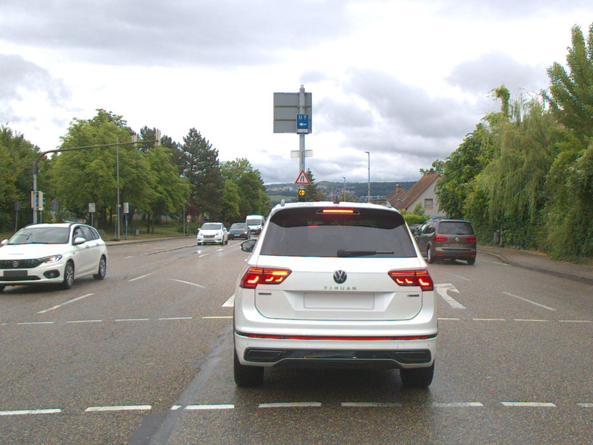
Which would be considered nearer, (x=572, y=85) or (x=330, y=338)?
(x=330, y=338)

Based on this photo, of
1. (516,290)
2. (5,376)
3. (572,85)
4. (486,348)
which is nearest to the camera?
(5,376)

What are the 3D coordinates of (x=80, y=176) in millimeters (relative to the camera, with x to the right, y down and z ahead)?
(-18623, -3771, 60765)

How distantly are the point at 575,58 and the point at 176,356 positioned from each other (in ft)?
66.4

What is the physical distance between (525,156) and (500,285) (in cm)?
1647

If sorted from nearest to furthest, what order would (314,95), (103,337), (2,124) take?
1. (103,337)
2. (314,95)
3. (2,124)

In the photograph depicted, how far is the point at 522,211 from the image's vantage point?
35767 millimetres

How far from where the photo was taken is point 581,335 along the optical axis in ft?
30.6

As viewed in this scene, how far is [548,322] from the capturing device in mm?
10665

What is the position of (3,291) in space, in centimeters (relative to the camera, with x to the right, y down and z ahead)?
(-684, 153, 1650)

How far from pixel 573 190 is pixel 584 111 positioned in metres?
4.04

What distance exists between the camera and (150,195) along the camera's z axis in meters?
68.7

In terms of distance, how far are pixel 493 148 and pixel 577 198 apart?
19.1 metres

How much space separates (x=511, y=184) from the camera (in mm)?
32757

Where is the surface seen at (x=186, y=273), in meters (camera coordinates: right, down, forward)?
(-3.18, 1.41, 20.29)

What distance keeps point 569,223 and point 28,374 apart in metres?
21.3

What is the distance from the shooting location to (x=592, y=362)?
24.6 feet

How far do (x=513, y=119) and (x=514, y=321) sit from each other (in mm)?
25945

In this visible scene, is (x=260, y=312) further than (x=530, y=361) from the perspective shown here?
No

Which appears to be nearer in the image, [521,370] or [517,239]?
[521,370]

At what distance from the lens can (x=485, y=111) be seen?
4039cm

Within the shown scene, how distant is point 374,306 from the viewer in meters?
5.56

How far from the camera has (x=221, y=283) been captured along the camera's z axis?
1677 cm
